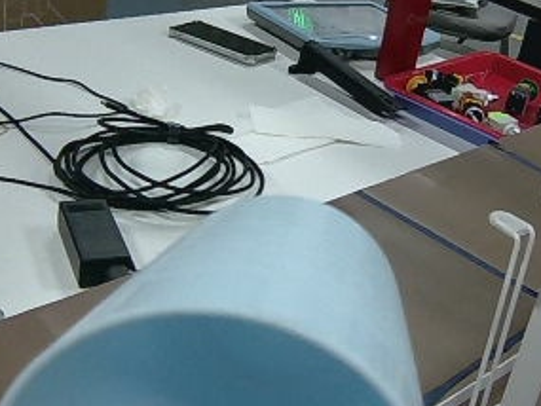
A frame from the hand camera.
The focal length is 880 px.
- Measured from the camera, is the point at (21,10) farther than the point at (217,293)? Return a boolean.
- True
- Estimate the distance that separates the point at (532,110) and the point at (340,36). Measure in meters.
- 0.343 m
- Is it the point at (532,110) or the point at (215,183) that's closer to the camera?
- The point at (215,183)
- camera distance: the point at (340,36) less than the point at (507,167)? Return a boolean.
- False
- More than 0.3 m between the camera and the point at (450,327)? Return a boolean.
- True
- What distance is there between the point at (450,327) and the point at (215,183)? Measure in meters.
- 0.379 m
